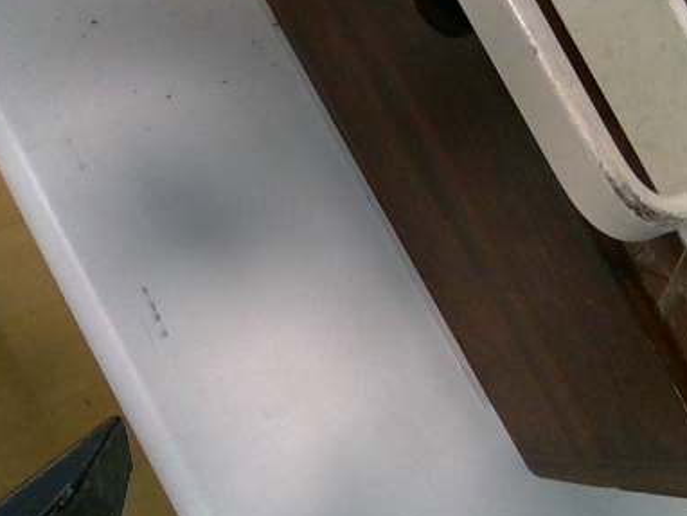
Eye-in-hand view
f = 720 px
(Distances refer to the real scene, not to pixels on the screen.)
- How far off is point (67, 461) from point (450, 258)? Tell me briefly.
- It comes to 0.200 m.
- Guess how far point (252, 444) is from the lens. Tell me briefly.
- That's 0.269 m.
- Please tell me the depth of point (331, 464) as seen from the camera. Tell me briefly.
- Roughly 0.276 m.
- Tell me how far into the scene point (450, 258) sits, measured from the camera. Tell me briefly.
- Its depth is about 0.272 m.
